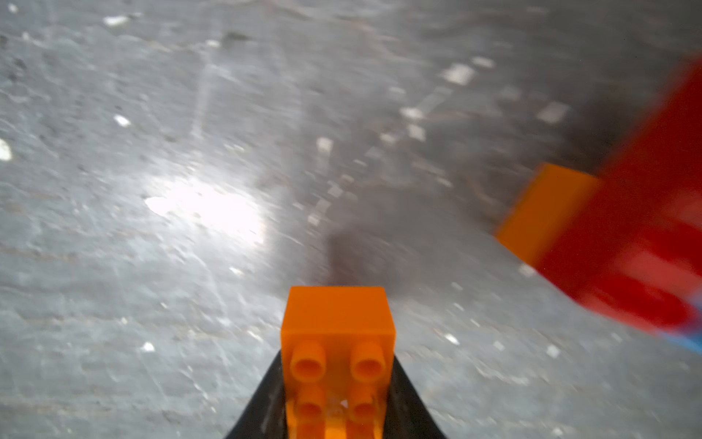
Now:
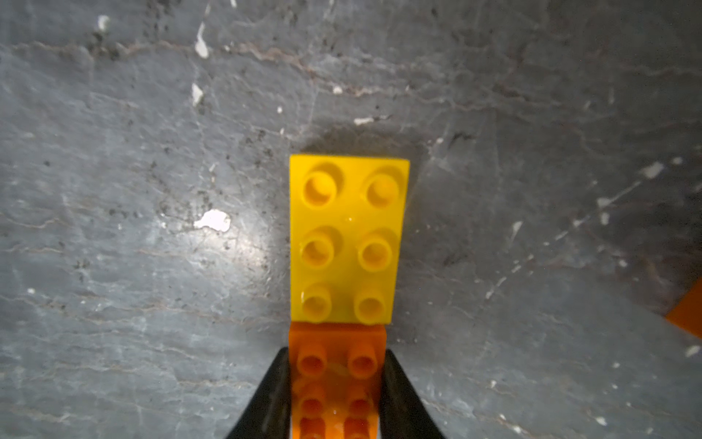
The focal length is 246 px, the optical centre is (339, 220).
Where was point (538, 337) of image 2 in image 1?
[374, 262]
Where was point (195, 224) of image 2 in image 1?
out of view
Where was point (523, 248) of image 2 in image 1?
[335, 167]
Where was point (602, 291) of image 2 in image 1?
[428, 212]
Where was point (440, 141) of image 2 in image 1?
[212, 43]
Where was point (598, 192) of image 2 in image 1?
[403, 101]
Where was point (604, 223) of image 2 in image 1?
[420, 138]
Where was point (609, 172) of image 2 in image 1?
[410, 78]
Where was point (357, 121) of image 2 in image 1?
[108, 20]
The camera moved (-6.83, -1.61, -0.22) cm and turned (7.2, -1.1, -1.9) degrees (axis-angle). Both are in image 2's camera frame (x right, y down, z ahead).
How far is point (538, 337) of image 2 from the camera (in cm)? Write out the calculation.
Match in image 1: (374, 262)
Lens distortion: small
Without the rotation = (374, 262) rotated by (-7.2, 1.1, 1.9) degrees = (378, 296)
Parallax in x = 378 - 538 = -160 px
Pixels from centre = 378 - 339 = 39 px
Depth = (focal length * move right - pixels from centre * move ahead) / parallax = (246 * (-6.83) - 39 * (-0.22)) / (-160) = (-1680.18 - (-8.58)) / (-160) = -1671.6 / (-160) = 10.4 cm
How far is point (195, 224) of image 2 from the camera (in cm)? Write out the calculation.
Match in image 1: out of view, so can't triangulate
Estimated depth ≈ 8.8 cm
